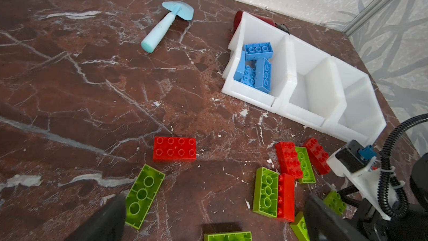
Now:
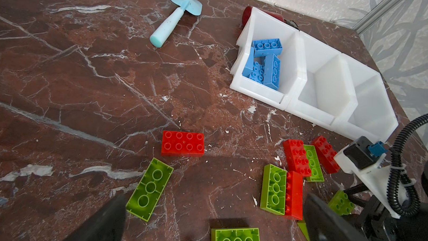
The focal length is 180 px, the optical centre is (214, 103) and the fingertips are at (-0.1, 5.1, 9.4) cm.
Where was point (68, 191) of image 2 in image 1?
[57, 200]
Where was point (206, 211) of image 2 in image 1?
[198, 216]
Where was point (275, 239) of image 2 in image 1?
out of view
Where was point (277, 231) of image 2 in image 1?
[270, 234]
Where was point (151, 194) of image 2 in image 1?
[143, 201]
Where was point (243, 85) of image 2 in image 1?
[235, 89]
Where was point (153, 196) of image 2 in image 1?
[145, 203]
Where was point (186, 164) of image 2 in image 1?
[178, 169]
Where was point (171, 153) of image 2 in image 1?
[163, 159]
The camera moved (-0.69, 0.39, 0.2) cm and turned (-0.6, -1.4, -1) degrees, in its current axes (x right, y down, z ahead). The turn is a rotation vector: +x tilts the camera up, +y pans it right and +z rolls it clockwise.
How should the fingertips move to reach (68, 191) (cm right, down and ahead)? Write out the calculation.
Match in image 1: (57, 200)
Lens distortion: small
Without the rotation = (57, 200) rotated by (0.6, 1.4, 1) degrees = (64, 193)
Parallax in x = 64 - 68 = -4 px, too small to triangulate
Depth by eye: about 21.9 cm
Right of the camera: about -17.8 cm
Down from the camera: about 10.0 cm
From the fingertips = (right, down, depth) - fingertips = (-17.8, 10.0, 21.9) - (-0.1, 5.1, 9.4) = (-17.7, 4.9, 12.5) cm
Between the fingers? no
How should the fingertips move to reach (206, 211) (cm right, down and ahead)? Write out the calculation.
Match in image 1: (198, 216)
Lens distortion: small
Without the rotation = (198, 216) rotated by (0.6, 1.4, 1) degrees = (201, 213)
Parallax in x = 201 - 206 = -5 px, too small to triangulate
Depth by eye: about 25.9 cm
Right of the camera: about -1.1 cm
Down from the camera: about 14.5 cm
From the fingertips = (right, down, depth) - fingertips = (-1.1, 14.5, 25.9) - (-0.1, 5.1, 9.4) = (-1.0, 9.4, 16.5) cm
Between the fingers? no
